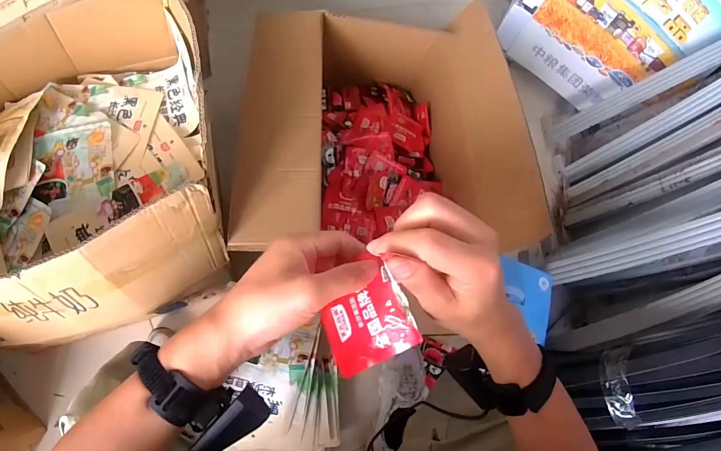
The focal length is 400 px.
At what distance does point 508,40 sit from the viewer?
47.31 inches

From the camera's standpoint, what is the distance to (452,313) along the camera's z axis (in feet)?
0.87

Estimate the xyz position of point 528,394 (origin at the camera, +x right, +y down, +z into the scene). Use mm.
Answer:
(142, 133, 282)

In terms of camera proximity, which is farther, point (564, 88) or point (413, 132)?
point (564, 88)

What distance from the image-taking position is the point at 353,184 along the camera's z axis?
782mm

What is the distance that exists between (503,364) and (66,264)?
45.4 cm

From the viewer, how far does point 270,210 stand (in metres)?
0.59

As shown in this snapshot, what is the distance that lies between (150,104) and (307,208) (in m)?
0.40

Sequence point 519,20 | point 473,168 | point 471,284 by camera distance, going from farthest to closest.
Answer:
1. point 519,20
2. point 473,168
3. point 471,284

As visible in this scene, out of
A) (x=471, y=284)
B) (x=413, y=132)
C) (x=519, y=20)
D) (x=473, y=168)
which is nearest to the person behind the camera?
(x=471, y=284)

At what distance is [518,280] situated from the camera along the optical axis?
0.82 m

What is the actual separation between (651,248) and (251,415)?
3.088ft

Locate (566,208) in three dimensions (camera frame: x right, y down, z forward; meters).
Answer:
(0.621, -0.064, 1.069)

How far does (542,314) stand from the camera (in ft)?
2.69

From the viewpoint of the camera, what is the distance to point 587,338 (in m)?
0.83

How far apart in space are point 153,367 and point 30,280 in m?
0.27

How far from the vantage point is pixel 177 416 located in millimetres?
228

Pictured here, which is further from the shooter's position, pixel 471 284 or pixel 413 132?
pixel 413 132

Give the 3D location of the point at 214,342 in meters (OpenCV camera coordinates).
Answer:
(-0.097, 0.078, 0.243)

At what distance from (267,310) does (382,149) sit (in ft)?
1.99

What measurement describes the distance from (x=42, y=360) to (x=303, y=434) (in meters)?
0.62

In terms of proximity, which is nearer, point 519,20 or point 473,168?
point 473,168

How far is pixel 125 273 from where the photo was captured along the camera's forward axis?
444 mm
